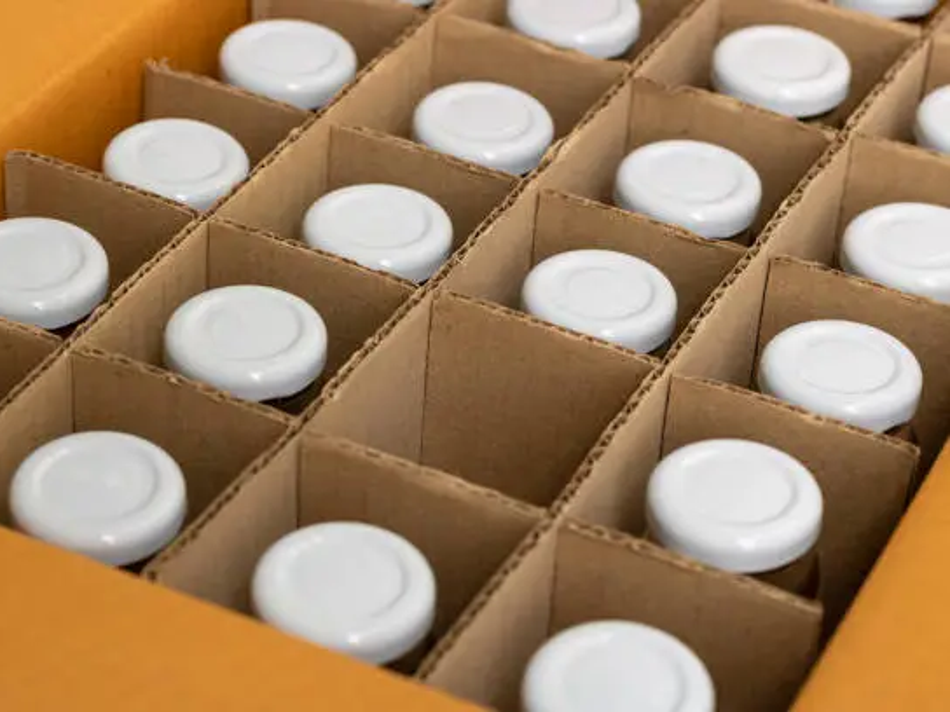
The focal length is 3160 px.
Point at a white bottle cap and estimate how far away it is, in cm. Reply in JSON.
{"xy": [348, 590], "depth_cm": 71.0}
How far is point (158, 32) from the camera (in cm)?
91.6
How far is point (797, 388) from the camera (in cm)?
79.0
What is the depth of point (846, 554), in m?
0.789
